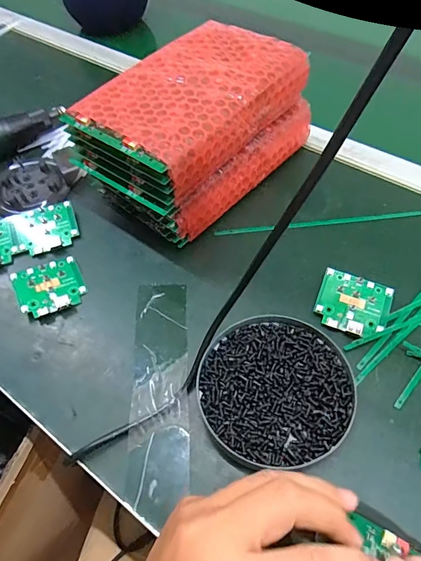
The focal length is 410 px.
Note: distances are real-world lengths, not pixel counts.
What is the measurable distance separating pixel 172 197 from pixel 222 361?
0.141m

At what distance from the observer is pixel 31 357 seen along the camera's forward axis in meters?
0.346

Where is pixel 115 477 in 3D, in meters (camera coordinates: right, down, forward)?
(-0.067, 0.139, 0.289)

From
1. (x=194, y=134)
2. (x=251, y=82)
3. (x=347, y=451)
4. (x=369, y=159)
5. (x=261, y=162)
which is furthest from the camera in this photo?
(x=369, y=159)

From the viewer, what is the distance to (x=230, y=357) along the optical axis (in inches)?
12.33

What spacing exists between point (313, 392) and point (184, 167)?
0.198m

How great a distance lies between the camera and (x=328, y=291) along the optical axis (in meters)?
0.358

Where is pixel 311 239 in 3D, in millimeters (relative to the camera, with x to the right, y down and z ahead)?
(98, -40, 402)

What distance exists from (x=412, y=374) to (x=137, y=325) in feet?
0.745

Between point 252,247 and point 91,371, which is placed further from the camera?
point 252,247

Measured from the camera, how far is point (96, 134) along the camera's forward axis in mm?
347

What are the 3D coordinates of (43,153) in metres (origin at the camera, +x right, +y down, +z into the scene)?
(-0.200, -0.152, 0.492)

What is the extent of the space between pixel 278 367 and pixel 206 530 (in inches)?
5.46

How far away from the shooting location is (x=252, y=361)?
1.022 ft

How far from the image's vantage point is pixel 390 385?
0.317 meters

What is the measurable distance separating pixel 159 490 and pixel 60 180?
0.337 m

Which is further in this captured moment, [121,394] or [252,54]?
[252,54]

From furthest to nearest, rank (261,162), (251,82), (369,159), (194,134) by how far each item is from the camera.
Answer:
(369,159) > (261,162) > (251,82) > (194,134)

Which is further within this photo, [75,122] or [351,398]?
[75,122]

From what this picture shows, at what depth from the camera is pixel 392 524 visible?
0.868 ft

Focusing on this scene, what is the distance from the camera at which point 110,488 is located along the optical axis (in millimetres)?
286

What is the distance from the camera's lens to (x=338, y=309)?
0.349 meters

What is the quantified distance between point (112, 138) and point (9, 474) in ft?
1.057
